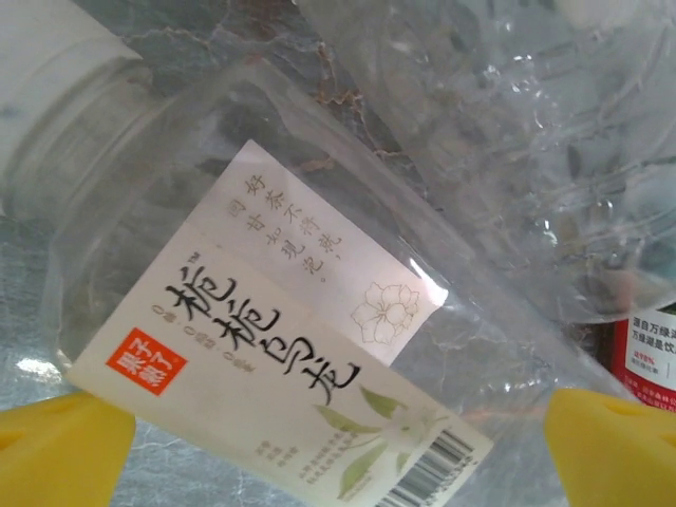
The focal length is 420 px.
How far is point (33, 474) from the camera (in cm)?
6.5
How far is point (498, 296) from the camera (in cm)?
14.5
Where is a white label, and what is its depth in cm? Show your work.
Position in the image: (651, 340)
Opposite edges: (650, 311), (650, 381)
Size in the image = 381 - 311 = 70 px
Actual size ≈ 2.2 cm
Depth = focal length × actual size / size in the image = 420 × 2.2 / 70 = 13.2 cm
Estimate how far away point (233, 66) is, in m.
0.112
